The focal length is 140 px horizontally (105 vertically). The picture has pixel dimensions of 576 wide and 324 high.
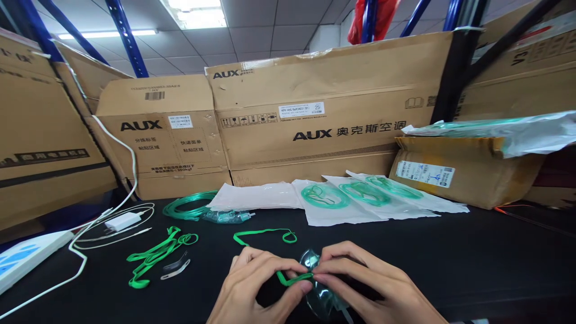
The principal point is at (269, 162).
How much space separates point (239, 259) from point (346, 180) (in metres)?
0.468

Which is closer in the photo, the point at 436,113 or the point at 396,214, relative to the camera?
the point at 396,214

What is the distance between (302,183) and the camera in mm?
512

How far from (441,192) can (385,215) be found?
251mm

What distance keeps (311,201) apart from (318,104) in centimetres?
39.2

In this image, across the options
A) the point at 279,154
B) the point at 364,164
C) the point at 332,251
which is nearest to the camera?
the point at 332,251

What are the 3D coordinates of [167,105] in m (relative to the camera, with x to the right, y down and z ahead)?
(-0.317, -0.235, 0.439)

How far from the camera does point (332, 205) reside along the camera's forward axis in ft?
1.240

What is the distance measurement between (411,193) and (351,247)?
0.386m

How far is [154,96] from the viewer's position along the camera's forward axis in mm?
446

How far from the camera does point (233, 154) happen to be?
0.490m

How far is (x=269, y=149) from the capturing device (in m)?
0.479

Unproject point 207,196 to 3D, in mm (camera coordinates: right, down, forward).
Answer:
(-215, 154, 494)

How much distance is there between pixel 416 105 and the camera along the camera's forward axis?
45.6cm

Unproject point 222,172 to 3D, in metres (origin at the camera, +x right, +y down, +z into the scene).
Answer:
(-0.169, 0.046, 0.515)

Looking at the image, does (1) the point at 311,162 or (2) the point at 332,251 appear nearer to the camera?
(2) the point at 332,251

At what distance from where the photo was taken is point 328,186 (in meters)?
0.466

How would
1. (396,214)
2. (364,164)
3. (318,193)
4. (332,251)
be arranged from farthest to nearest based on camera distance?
(364,164), (318,193), (396,214), (332,251)

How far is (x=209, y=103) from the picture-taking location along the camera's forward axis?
0.444 metres

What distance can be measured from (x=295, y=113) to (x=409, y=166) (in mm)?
425

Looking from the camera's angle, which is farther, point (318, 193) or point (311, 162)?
point (311, 162)

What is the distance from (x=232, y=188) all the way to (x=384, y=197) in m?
0.474

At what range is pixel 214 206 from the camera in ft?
1.228
